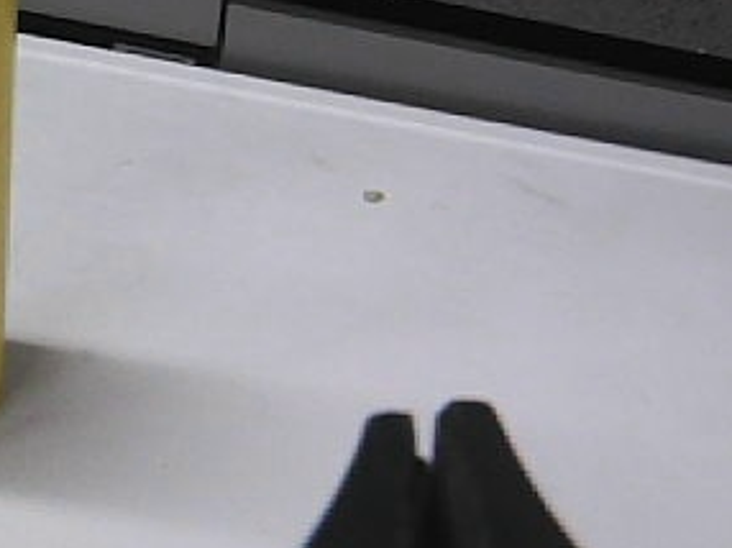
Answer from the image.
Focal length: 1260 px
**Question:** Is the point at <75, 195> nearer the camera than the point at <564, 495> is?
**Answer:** no

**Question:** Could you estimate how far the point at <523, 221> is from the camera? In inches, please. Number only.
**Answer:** 20.4

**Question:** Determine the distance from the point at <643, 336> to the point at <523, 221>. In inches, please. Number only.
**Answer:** 3.2

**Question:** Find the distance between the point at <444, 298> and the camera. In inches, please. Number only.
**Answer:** 18.1

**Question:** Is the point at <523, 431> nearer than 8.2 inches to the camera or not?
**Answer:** no

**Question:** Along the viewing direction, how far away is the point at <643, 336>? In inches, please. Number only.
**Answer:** 18.1

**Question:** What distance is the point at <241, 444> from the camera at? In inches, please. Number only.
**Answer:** 14.9

